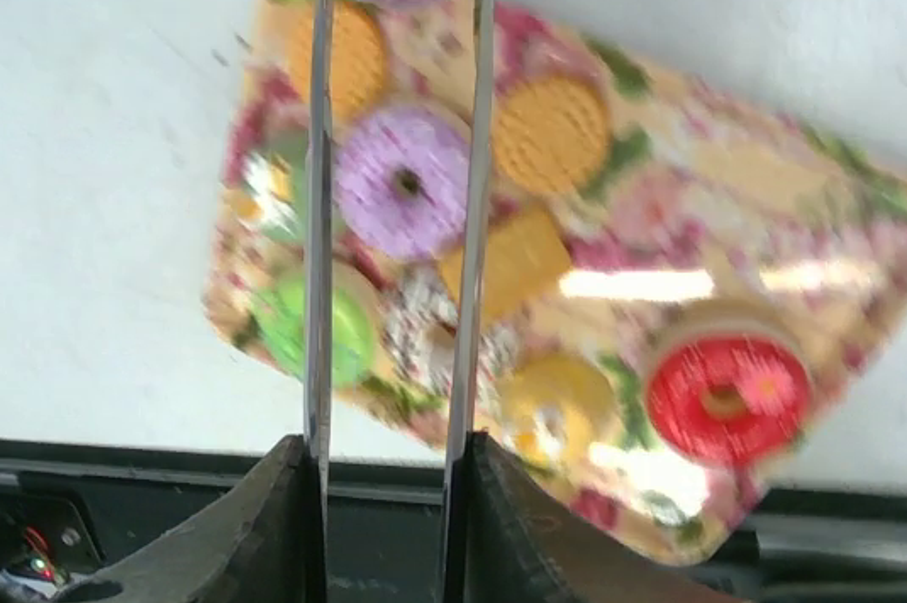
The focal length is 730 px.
Answer false or true: in the wrist camera view, the gripper is to the right of the green donut at pixel 280,298. -> true
If a marble started at the green donut at pixel 280,298 and rolled straight toward the left edge of the photo, would it cross the photo's centre line? -> no
Rotate the picture 90 degrees clockwise: which edge, top or bottom, is the flowered tray at pixel 734,226 now closer to? -> bottom
